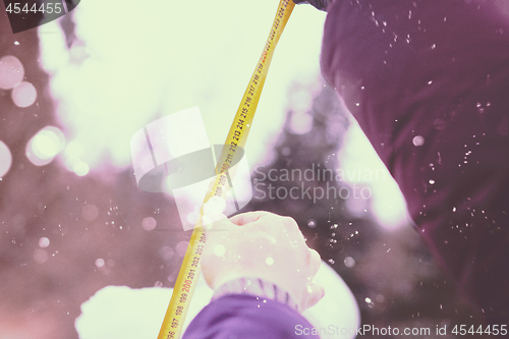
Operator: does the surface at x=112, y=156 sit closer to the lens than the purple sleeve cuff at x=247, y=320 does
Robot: No
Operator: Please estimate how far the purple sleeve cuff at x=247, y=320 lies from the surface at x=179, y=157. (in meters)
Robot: 0.192 m
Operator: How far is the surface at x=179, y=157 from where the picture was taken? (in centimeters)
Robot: 41.6 cm
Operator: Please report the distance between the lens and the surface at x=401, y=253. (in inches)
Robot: 15.8 in
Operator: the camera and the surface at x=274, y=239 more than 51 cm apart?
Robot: No
